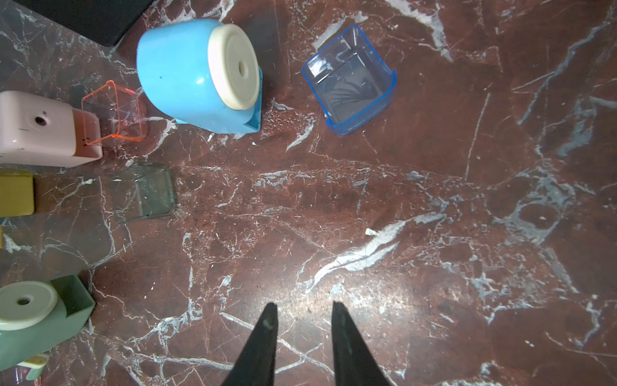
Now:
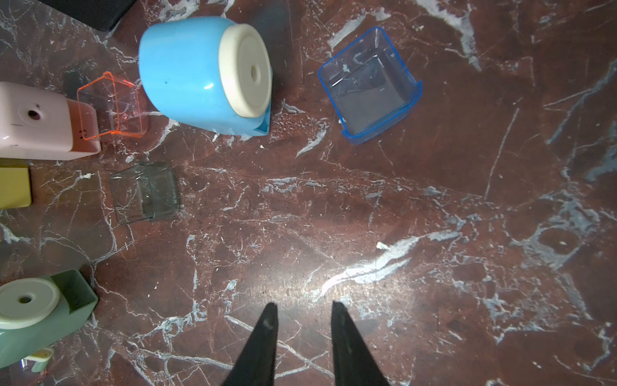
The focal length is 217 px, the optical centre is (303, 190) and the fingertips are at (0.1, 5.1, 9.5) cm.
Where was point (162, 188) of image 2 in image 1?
[160, 188]
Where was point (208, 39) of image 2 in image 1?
[198, 38]
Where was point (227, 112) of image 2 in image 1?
[217, 104]
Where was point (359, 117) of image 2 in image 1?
[343, 110]
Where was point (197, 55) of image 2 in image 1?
[189, 53]
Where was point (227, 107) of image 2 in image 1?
[217, 99]
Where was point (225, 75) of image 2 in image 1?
[214, 69]
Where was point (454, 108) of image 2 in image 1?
[431, 97]
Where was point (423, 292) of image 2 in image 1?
[413, 275]
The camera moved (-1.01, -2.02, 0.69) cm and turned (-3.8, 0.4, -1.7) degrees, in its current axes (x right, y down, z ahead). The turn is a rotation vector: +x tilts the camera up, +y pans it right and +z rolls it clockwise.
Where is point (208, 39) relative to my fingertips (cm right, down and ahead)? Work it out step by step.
In image 1: (198, 38)
Lens distortion: small
With the camera's turn undone = (198, 38) rotated by (3.8, -0.4, 1.7) degrees = (196, 12)
Parallax in y = 12 - 39 = -27 px
Pixels from centre = 12 - 190 = -178 px
Depth = (focal length × move down - pixels from centre × move ahead) / parallax = (217 × (-2.02) - (-178) × 0.69) / (-27) = (-438.34 - (-122.82)) / (-27) = -315.52 / (-27) = 11.7 cm
Right of the camera ≈ -5.1 cm
Down from the camera ≈ -7.6 cm
From the fingertips = (right, down, depth) - fingertips = (-5.1, -7.6, 11.7) - (0.1, 5.1, 9.5) = (-5.2, -12.7, 2.2) cm
Would the fingertips close on that exact spot? no
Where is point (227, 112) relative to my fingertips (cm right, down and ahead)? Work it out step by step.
In image 1: (217, 104)
Lens distortion: small
With the camera's turn undone = (217, 104) rotated by (3.8, -0.4, 1.7) degrees = (216, 84)
Parallax in y = 84 - 112 = -28 px
Pixels from centre = 84 - 190 = -106 px
Depth = (focal length × move down - pixels from centre × move ahead) / parallax = (217 × (-2.02) - (-106) × 0.69) / (-28) = (-438.34 - (-73.14)) / (-28) = -365.2 / (-28) = 13.0 cm
Right of the camera ≈ -4.5 cm
Down from the camera ≈ -4.3 cm
From the fingertips = (right, down, depth) - fingertips = (-4.5, -4.3, 13.0) - (0.1, 5.1, 9.5) = (-4.6, -9.4, 3.5) cm
Would the fingertips close on that exact spot? no
